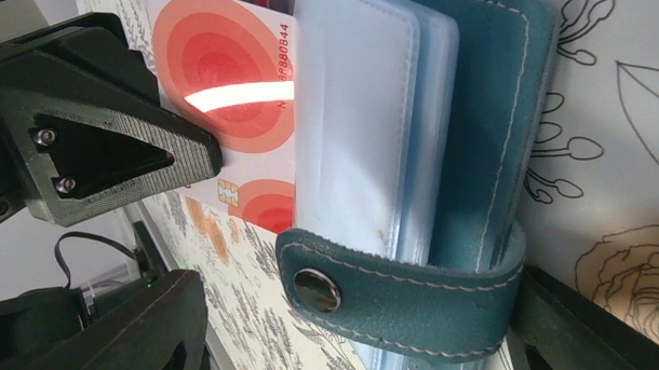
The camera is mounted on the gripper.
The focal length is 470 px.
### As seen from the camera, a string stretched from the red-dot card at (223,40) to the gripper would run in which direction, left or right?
right

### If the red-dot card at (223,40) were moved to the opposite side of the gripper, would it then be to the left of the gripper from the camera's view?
no

